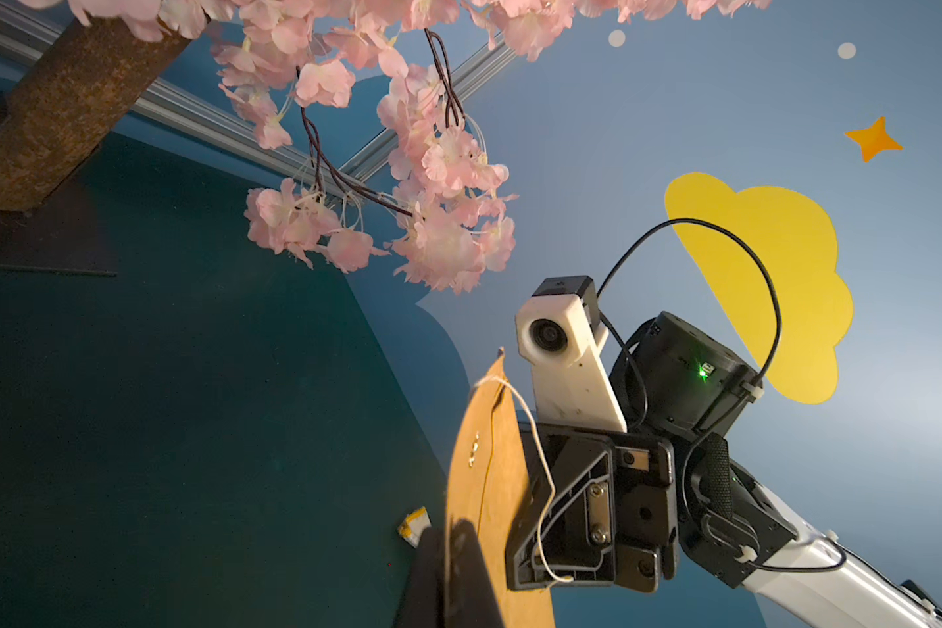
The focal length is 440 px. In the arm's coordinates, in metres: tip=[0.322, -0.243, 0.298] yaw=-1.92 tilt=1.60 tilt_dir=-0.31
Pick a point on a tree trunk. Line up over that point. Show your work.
Tree trunk: pixel (97, 69)
Where the gripper would land: (446, 531)
Error right in the picture ≈ -0.201 m
Error up in the picture ≈ 0.246 m
Picture right, in the arm's axes = (cos(yaw), sin(yaw)) = (cos(-1.92), sin(-1.92)) = (-0.342, -0.940)
Picture up, in the arm's axes = (-sin(yaw), cos(yaw)) = (0.940, -0.342)
Move = error right × picture right + error up × picture up = -0.201 × (-0.342, -0.940) + 0.246 × (0.940, -0.342) = (0.300, 0.105) m
Target = tip + move = (0.322, -0.243) + (0.300, 0.105) = (0.622, -0.138) m
Length of the move = √(0.300² + 0.105²) = 0.318 m
Lined up already (within 0.02 m)? 0.318 ≥ 0.02, so no
